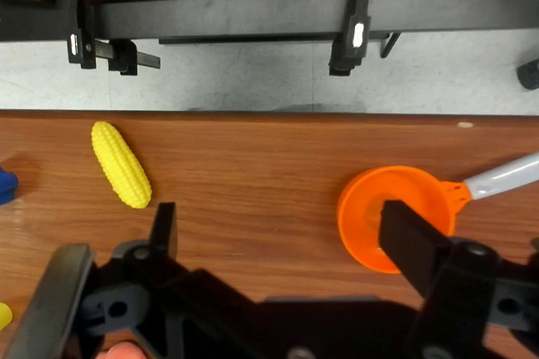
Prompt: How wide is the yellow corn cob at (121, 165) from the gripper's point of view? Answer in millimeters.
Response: 33

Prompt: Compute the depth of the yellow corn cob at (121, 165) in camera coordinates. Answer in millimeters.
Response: 350

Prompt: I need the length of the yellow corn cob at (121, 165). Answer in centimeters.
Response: 9.3

